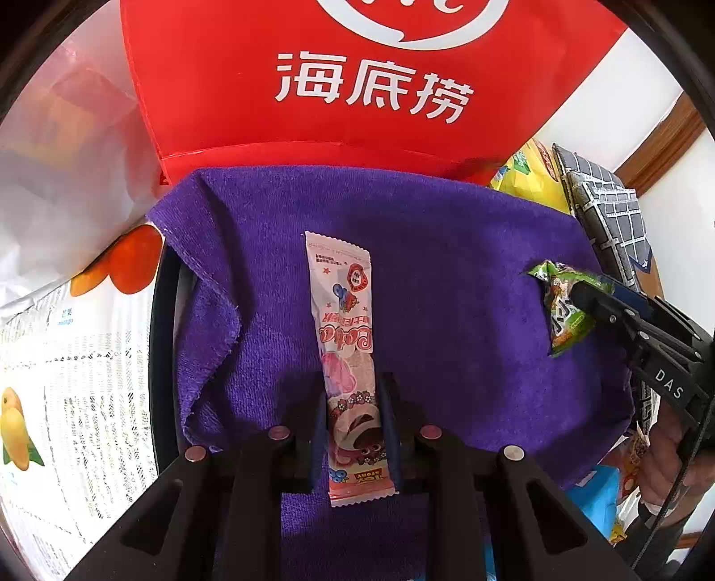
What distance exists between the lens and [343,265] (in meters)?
0.123

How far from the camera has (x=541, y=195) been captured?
0.191 meters

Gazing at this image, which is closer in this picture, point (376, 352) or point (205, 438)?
point (205, 438)

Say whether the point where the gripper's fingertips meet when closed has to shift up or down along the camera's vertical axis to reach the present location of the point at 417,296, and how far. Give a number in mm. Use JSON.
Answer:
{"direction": "up", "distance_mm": 43}

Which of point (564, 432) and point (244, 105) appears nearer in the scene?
point (244, 105)

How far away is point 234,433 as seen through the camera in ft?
0.352

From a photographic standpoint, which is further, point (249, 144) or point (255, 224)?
point (255, 224)

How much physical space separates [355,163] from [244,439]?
0.156 meters

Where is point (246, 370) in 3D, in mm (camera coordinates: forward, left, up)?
(122, 51, -29)

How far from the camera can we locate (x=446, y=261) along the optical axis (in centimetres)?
16.9

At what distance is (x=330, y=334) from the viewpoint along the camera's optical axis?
0.369 feet

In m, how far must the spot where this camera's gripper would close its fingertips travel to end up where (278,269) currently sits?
0.070

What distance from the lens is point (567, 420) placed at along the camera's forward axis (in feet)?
0.496

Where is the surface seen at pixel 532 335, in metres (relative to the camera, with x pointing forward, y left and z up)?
(0.169, -0.131, -0.018)

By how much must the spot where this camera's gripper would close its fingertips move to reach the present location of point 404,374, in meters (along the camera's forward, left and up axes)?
(0.008, -0.027, 0.001)

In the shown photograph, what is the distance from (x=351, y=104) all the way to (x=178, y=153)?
9.3 centimetres

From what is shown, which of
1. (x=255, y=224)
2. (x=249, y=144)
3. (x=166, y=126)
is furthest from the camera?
(x=255, y=224)

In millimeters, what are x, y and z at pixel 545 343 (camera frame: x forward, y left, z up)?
(169, -145, -25)

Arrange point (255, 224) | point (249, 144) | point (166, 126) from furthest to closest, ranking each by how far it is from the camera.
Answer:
point (255, 224) → point (249, 144) → point (166, 126)

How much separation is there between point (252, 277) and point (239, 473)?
10.3cm

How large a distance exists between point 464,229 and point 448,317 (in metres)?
0.069

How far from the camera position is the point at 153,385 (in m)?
0.084

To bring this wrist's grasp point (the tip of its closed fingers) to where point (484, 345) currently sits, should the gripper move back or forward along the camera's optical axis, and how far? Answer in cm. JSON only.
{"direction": "forward", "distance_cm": 2.6}

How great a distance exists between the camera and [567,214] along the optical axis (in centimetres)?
21.1

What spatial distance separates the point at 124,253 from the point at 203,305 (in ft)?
0.291

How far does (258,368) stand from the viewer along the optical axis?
0.124 meters

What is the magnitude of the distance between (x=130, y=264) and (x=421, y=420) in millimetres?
181
